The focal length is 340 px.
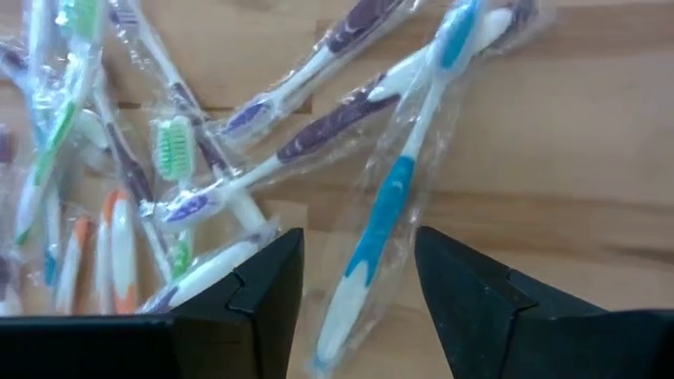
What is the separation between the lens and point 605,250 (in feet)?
0.430

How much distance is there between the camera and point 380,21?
0.466ft

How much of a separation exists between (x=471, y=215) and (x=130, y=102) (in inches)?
7.49

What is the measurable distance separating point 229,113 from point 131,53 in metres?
0.070

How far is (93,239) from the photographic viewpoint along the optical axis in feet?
0.713

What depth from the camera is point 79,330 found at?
0.108 ft

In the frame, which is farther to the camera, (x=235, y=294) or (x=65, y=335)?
(x=235, y=294)

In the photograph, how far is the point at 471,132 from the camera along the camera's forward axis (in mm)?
140

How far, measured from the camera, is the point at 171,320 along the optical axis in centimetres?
3.4

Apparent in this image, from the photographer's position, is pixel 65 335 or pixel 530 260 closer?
pixel 65 335

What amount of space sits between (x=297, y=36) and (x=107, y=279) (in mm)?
188

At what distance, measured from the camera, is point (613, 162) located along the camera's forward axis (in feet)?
0.416

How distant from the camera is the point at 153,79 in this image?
18.5cm

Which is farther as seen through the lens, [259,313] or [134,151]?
[134,151]

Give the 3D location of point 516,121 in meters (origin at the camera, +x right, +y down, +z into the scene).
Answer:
(0.072, -0.026, 0.135)

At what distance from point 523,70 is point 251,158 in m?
0.123

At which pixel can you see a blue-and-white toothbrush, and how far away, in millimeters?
(392, 195), 147 millimeters

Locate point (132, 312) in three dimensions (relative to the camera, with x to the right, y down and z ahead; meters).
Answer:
(-0.123, 0.077, 0.206)
